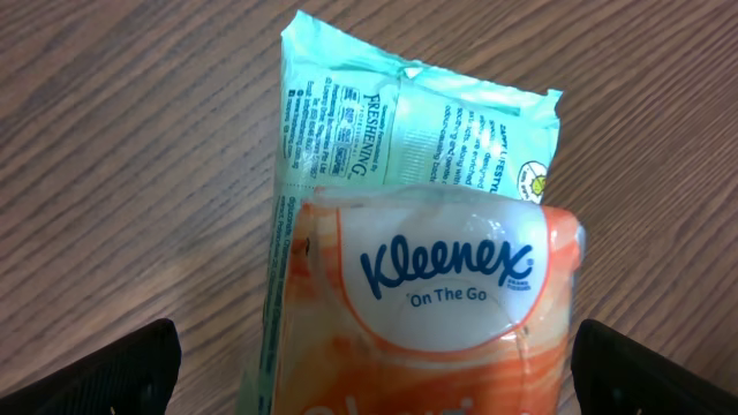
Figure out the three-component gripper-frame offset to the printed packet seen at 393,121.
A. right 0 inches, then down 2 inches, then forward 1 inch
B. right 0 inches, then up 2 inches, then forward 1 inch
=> B
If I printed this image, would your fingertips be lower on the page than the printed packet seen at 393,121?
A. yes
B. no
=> A
